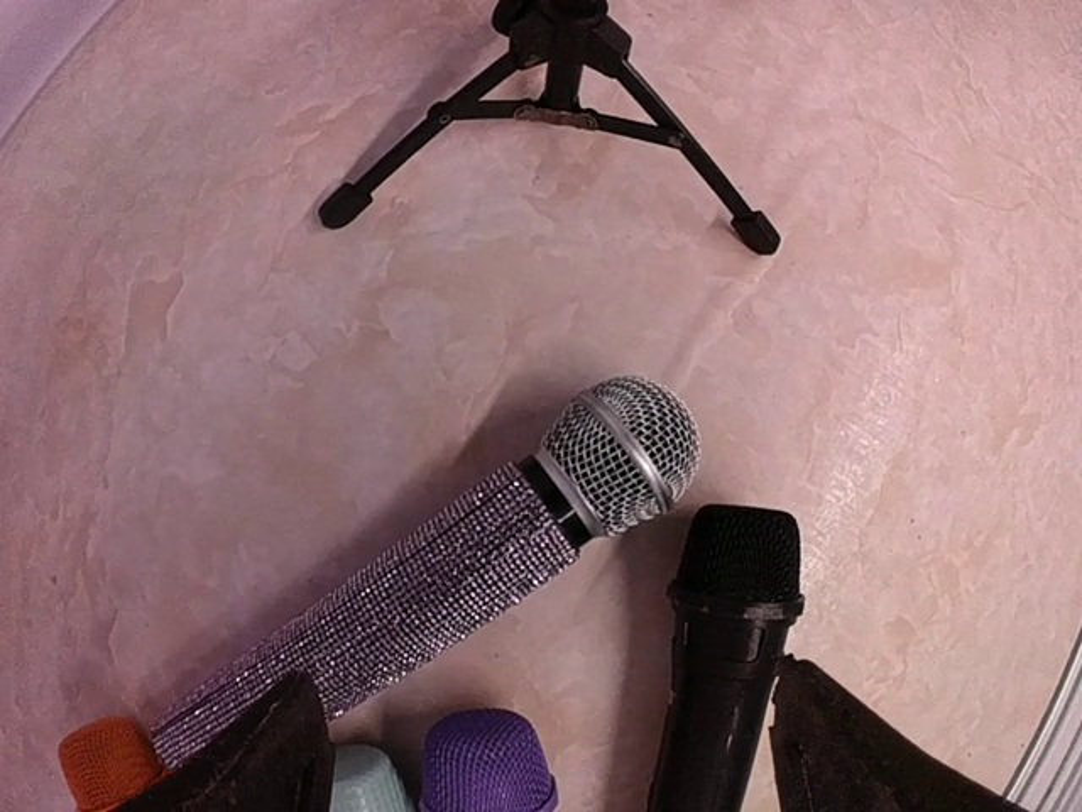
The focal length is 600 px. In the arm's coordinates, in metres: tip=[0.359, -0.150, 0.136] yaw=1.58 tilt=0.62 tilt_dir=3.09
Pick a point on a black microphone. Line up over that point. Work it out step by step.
Black microphone: pixel (734, 592)
Spot straight below the gripper: (535, 595)
Gap right in the image ≈ 0.064 m
Gap up in the image ≈ 0.003 m
Image right, in the arm's axes = (cos(yaw), sin(yaw)) = (cos(1.58), sin(1.58)) = (-0.009, 1.000)
Image up, in the arm's axes = (-sin(yaw), cos(yaw)) = (-1.000, -0.009)
Move = gap right * image right + gap up * image up = 0.064 * (-0.009, 1.000) + 0.003 * (-1.000, -0.009) = (-0.004, 0.064) m
Goal = tip + move = (0.359, -0.150) + (-0.004, 0.064) = (0.355, -0.086) m
Length of the move = sqrt((-0.004)^2 + 0.064^2) = 0.064 m
Lined up before the move (within 0.02 m)? 0.064 >= 0.02, so no
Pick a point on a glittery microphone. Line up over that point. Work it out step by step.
Glittery microphone: pixel (614, 464)
Spot straight below the gripper: (535, 595)
Gap right in the image ≈ 0.024 m
Gap up in the image ≈ 0.047 m
Image right, in the arm's axes = (cos(yaw), sin(yaw)) = (cos(1.58), sin(1.58)) = (-0.009, 1.000)
Image up, in the arm's axes = (-sin(yaw), cos(yaw)) = (-1.000, -0.009)
Move = gap right * image right + gap up * image up = 0.024 * (-0.009, 1.000) + 0.047 * (-1.000, -0.009) = (-0.047, 0.024) m
Goal = tip + move = (0.359, -0.150) + (-0.047, 0.024) = (0.312, -0.126) m
Length of the move = sqrt((-0.047)^2 + 0.024^2) = 0.053 m
Lined up before the move (within 0.02 m)? 0.053 >= 0.02, so no
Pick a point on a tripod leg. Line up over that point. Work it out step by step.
Tripod leg: pixel (350, 198)
Spot straight below the gripper: (535, 595)
Gap right in the image ≈ -0.073 m
Gap up in the image ≈ 0.159 m
Image right, in the arm's axes = (cos(yaw), sin(yaw)) = (cos(1.58), sin(1.58)) = (-0.009, 1.000)
Image up, in the arm's axes = (-sin(yaw), cos(yaw)) = (-1.000, -0.009)
Move = gap right * image right + gap up * image up = -0.073 * (-0.009, 1.000) + 0.159 * (-1.000, -0.009) = (-0.158, -0.074) m
Goal = tip + move = (0.359, -0.150) + (-0.158, -0.074) = (0.201, -0.224) m
Length of the move = sqrt((-0.158)^2 + (-0.074)^2) = 0.174 m
Lined up before the move (within 0.02 m)? 0.174 >= 0.02, so no
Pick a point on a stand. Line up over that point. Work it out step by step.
Stand: pixel (565, 34)
Spot straight below the gripper: (535, 595)
Gap right in the image ≈ 0.014 m
Gap up in the image ≈ 0.197 m
Image right, in the arm's axes = (cos(yaw), sin(yaw)) = (cos(1.58), sin(1.58)) = (-0.009, 1.000)
Image up, in the arm's axes = (-sin(yaw), cos(yaw)) = (-1.000, -0.009)
Move = gap right * image right + gap up * image up = 0.014 * (-0.009, 1.000) + 0.197 * (-1.000, -0.009) = (-0.197, 0.012) m
Goal = tip + move = (0.359, -0.150) + (-0.197, 0.012) = (0.162, -0.138) m
Length of the move = sqrt((-0.197)^2 + 0.012^2) = 0.197 m
Lined up before the move (within 0.02 m)? 0.197 >= 0.02, so no
